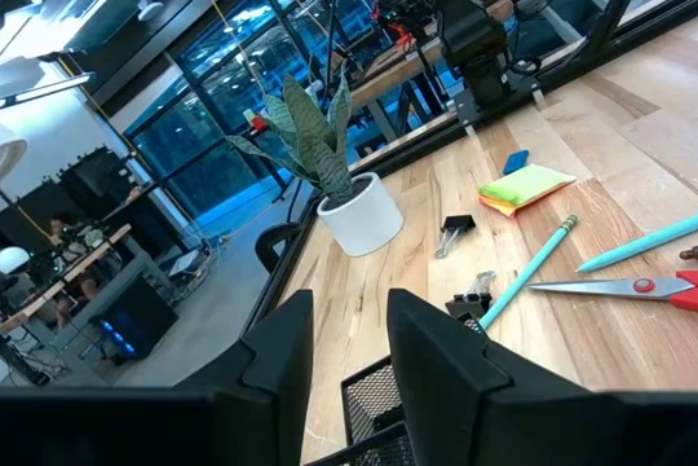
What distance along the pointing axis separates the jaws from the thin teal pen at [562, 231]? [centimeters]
24.9
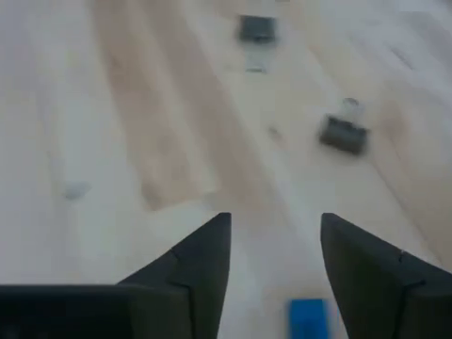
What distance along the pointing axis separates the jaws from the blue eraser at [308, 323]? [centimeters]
3.0
